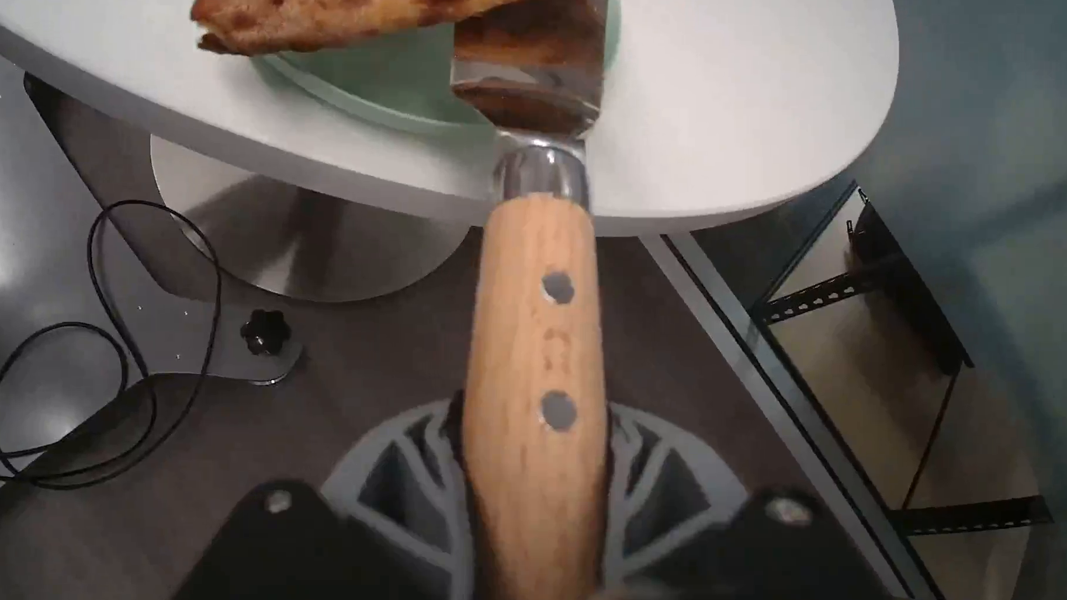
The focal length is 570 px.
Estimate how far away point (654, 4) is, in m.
0.317
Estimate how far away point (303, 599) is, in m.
0.060
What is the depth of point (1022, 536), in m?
1.266
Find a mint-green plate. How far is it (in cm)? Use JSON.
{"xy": [390, 81], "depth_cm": 20.6}
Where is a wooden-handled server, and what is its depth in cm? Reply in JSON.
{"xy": [525, 65], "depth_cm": 14.4}
